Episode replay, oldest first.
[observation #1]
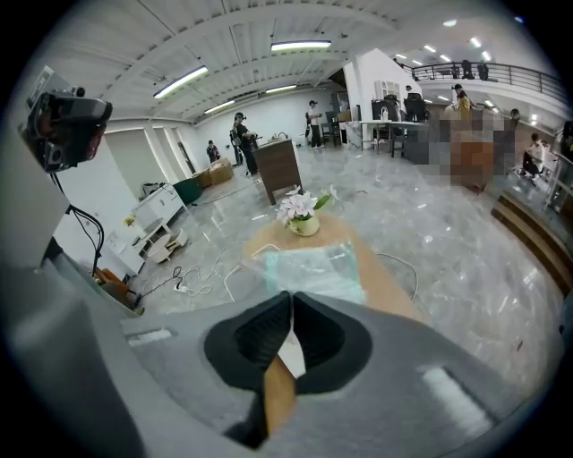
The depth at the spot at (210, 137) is 475 cm.
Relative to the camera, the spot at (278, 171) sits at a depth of 164 cm.
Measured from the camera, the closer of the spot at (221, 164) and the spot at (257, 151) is the spot at (257, 151).
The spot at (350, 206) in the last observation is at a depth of 143 cm.
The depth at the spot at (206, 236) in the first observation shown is 172 cm.
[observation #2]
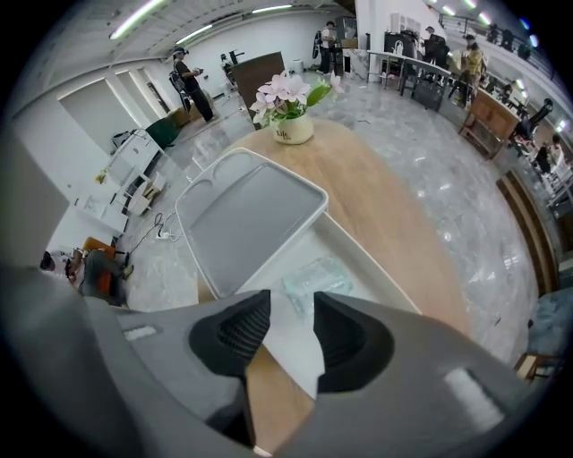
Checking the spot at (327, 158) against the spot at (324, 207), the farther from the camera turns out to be the spot at (327, 158).
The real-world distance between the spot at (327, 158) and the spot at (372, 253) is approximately 25 cm.
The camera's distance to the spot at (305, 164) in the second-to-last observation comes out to 317 cm.
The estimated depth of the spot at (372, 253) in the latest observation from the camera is 21 cm.
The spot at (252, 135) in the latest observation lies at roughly 47 cm from the camera.
